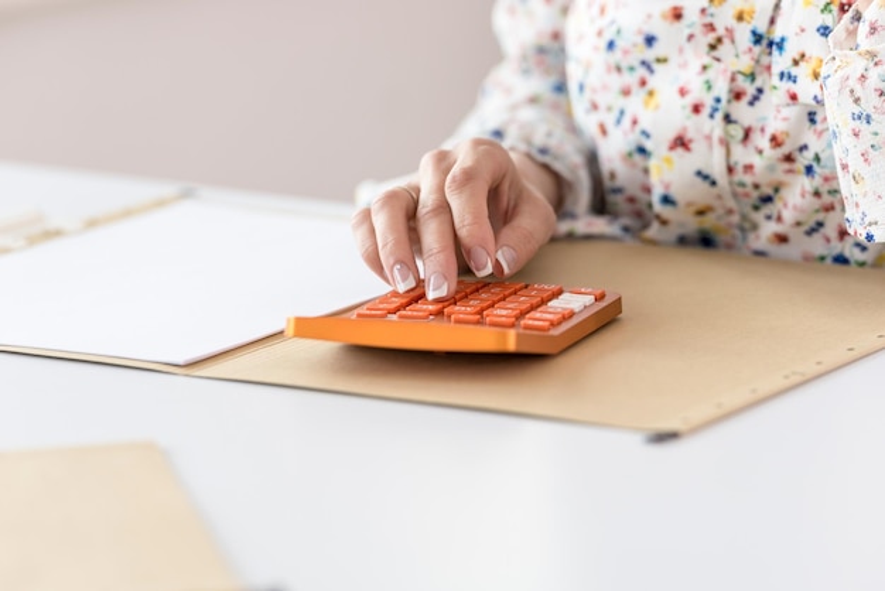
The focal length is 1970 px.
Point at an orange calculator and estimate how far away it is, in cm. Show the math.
Location: (470, 320)
Edges: (286, 328), (619, 311)
Size in pixels = √((619 - 286)² + (328 - 311)²) = 333 px
Actual size ≈ 14.0 cm
Distance = focal length · actual size / size in pixels = 1970 · 14.0 / 333 = 82.8 cm
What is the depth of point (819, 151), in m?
0.959
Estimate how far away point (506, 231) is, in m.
0.953
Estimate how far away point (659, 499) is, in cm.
69.5
